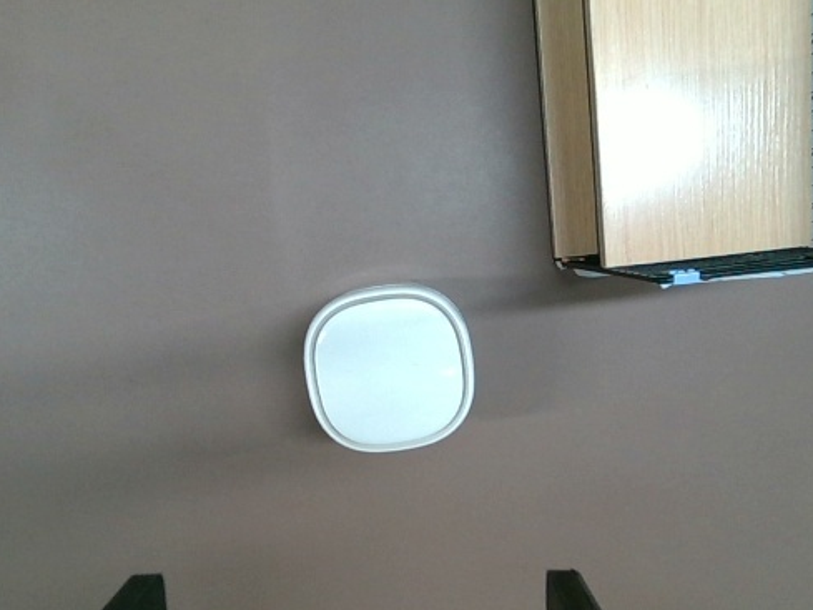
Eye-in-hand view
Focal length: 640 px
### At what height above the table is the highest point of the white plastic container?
142 millimetres

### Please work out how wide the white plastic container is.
131 millimetres

